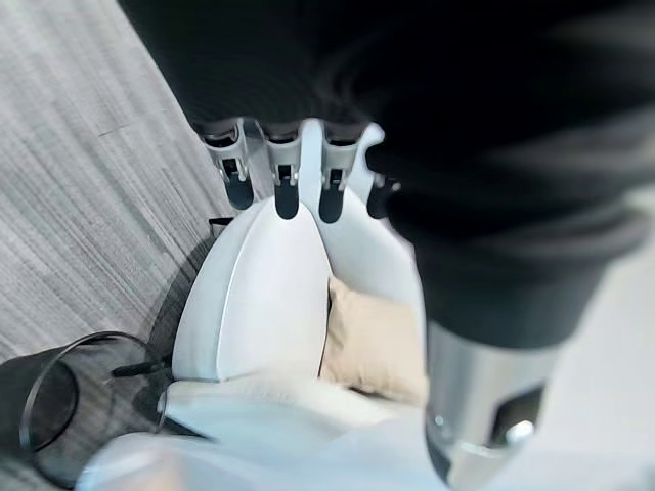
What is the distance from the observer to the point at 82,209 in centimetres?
68.0

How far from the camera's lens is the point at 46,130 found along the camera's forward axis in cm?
64.4

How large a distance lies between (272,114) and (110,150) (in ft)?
2.875

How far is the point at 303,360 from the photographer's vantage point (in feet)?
2.150

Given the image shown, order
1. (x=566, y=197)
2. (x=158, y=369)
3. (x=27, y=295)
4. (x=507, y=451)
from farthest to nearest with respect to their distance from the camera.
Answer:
(x=158, y=369) > (x=27, y=295) > (x=507, y=451) > (x=566, y=197)

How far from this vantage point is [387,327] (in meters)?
0.872

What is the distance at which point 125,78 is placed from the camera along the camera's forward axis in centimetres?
82.9

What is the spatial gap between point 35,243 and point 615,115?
2.657 ft

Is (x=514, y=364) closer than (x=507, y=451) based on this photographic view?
Yes

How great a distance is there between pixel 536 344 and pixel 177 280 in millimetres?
919

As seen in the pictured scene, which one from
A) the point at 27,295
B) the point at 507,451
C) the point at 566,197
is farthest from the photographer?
the point at 27,295

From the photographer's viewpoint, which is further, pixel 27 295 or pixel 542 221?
pixel 27 295

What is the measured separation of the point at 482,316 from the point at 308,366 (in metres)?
0.639

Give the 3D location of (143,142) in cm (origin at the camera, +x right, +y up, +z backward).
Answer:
(-49.7, 31.8, -84.3)

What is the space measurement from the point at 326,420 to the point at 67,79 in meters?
0.900

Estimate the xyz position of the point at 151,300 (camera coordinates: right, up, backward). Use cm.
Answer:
(-44.3, -8.8, -78.4)

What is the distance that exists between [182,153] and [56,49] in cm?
33.9

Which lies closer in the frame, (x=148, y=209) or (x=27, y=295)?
(x=27, y=295)

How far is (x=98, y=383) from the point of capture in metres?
0.641

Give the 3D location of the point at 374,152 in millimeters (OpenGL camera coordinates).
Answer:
(8, 22, -63)

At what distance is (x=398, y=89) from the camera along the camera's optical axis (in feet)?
0.175

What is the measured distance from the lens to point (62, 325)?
61.4 centimetres

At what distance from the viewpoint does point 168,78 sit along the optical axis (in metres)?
0.077
